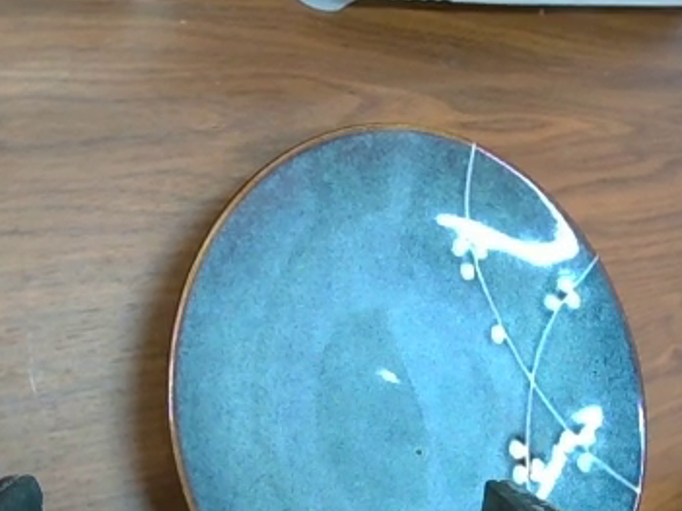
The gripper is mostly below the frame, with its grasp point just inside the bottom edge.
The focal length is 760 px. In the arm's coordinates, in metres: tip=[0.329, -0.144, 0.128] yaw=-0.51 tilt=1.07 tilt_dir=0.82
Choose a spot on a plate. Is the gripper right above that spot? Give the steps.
Plate: pixel (399, 335)
Spot straight below the gripper: (130, 501)
Error right in the picture ≈ 0.099 m
Error up in the picture ≈ 0.065 m
Picture right, in the arm's axes = (cos(yaw), sin(yaw)) = (cos(-0.51), sin(-0.51)) = (0.873, -0.488)
Picture up, in the arm's axes = (-sin(yaw), cos(yaw)) = (0.488, 0.873)
Move = error right × picture right + error up × picture up = 0.099 × (0.873, -0.488) + 0.065 × (0.488, 0.873) = (0.118, 0.008) m
New position = tip + move = (0.329, -0.144) + (0.118, 0.008) = (0.447, -0.136) m
Length of the move = √(0.118² + 0.008²) = 0.118 m
Lined up (within 0.02 m)? 0.118 ≥ 0.02, so no
